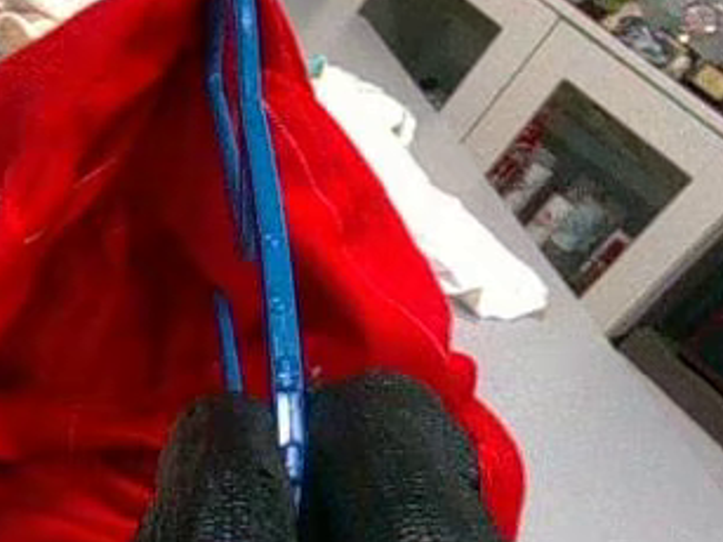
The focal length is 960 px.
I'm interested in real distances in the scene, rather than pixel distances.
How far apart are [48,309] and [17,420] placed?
2.9cm

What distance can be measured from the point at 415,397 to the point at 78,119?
0.420ft

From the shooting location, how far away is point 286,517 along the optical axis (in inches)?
2.79

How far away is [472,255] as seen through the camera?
2.467 feet

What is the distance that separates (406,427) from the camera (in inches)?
3.22

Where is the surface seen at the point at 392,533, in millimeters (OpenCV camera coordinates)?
(2, 19, 68)

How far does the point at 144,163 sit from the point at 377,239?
5.3cm

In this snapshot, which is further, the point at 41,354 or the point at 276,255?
the point at 41,354

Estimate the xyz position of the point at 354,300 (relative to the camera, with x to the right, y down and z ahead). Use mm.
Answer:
(-2, 6, 192)

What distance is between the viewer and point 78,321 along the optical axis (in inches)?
8.43

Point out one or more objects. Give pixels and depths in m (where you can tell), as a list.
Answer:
- red garment [50, 220]: 0.191 m
- hanger [253, 128]

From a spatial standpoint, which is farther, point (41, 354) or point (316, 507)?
point (41, 354)

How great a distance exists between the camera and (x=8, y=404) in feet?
0.685

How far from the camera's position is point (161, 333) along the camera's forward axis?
0.221 meters

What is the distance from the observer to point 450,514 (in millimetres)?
70

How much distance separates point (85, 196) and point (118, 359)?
0.142 ft

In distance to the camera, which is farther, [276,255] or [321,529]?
[276,255]

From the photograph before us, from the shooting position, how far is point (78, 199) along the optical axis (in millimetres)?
197
